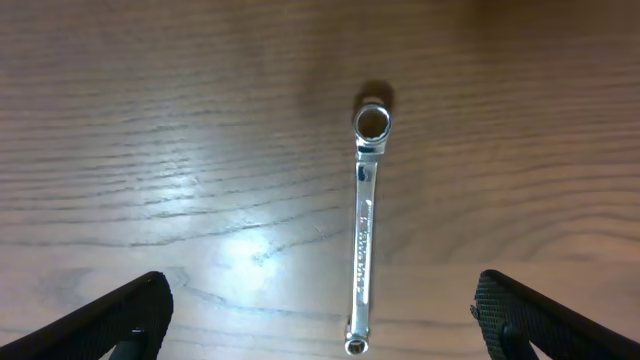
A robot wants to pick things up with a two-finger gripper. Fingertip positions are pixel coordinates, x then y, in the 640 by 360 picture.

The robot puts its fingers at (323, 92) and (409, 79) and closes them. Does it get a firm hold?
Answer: No

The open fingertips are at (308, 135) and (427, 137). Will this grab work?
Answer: Yes

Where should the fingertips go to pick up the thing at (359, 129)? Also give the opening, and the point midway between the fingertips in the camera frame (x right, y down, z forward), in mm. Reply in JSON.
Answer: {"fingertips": [[329, 131], [411, 119]], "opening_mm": 40, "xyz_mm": [26, -26, 158]}

